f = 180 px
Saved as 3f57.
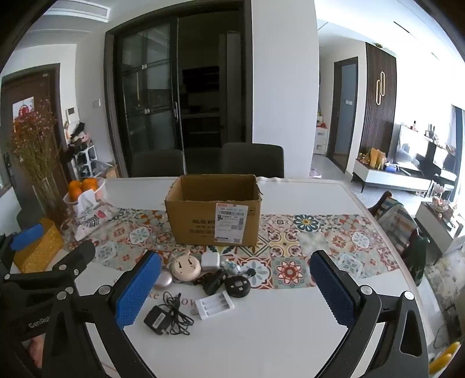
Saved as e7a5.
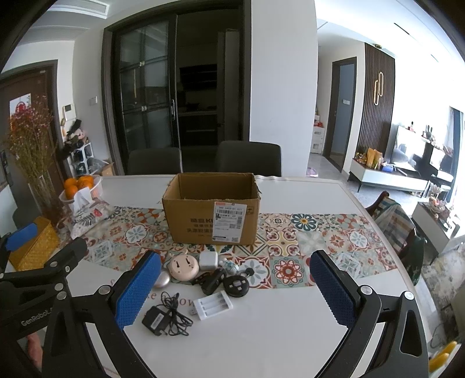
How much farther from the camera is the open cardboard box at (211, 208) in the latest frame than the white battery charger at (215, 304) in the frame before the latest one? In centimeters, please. 7.1cm
